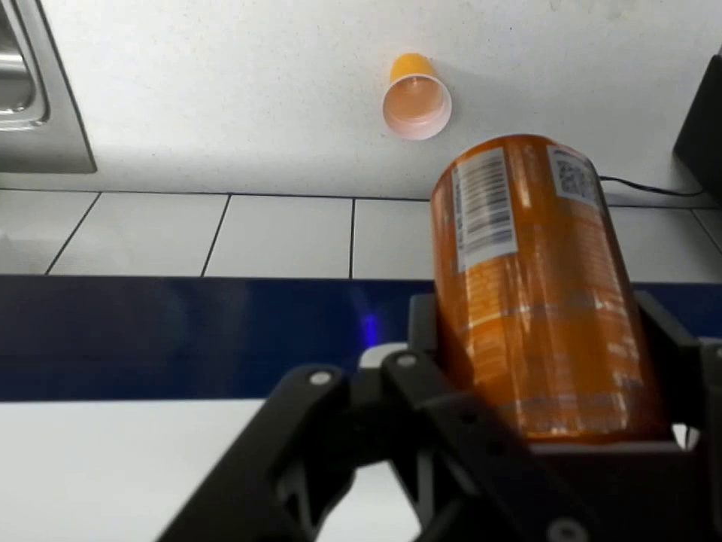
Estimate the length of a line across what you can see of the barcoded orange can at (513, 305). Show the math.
True span ≈ 5.1 cm
Edge pixels: (439, 325), (626, 275)
Span in the image = √((626 - 439)² + (325 - 275)²) = 194 px
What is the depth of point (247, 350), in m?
0.24
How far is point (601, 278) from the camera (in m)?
0.14
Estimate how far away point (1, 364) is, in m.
0.22
